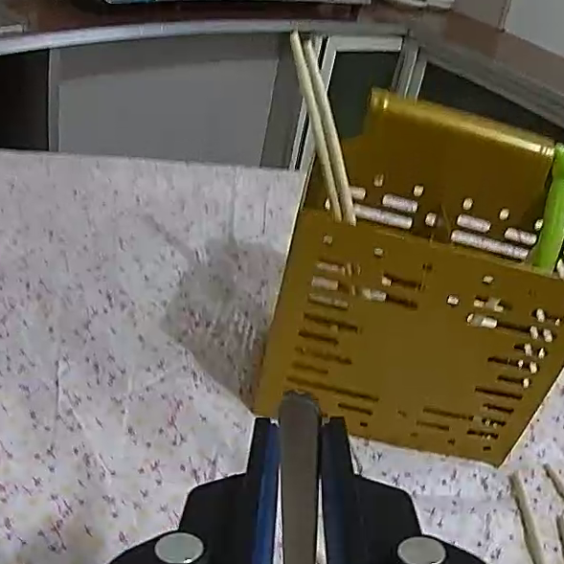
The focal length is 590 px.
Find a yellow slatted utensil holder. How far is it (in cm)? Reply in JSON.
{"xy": [412, 319], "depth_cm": 27.4}
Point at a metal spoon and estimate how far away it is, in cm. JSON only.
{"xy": [300, 540], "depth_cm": 11.6}
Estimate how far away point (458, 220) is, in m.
0.325
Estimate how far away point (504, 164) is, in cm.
30.3
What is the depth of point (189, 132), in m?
1.222
